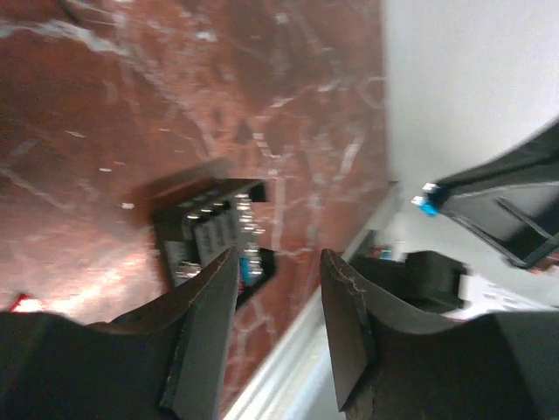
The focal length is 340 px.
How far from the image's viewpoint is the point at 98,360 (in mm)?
42

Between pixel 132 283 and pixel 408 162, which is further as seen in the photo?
pixel 408 162

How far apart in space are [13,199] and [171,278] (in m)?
0.101

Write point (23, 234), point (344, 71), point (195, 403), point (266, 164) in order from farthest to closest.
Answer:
point (344, 71), point (266, 164), point (23, 234), point (195, 403)

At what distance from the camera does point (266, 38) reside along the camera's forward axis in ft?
1.007

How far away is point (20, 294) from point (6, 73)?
0.100m

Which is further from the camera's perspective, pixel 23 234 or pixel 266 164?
pixel 266 164

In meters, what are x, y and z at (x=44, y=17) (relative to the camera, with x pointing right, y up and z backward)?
(-0.111, 0.091, -0.158)

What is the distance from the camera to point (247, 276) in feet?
0.852

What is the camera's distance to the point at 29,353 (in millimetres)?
31

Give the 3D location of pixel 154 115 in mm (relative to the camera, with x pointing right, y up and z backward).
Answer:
(-79, 60, -213)

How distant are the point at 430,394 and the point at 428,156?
730 mm

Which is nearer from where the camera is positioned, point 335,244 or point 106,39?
point 106,39

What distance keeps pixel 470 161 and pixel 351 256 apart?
1.141 ft

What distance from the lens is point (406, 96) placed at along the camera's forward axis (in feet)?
2.190

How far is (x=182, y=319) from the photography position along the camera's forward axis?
0.242ft

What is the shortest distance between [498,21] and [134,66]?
61.0 centimetres

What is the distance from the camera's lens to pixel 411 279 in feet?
1.465

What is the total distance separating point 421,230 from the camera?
31.20 inches

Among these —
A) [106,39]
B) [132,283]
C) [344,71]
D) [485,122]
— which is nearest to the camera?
[106,39]

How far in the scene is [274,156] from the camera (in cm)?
33.2

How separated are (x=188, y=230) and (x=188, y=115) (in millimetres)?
83

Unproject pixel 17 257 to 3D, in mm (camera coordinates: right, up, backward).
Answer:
(-122, -21, -157)
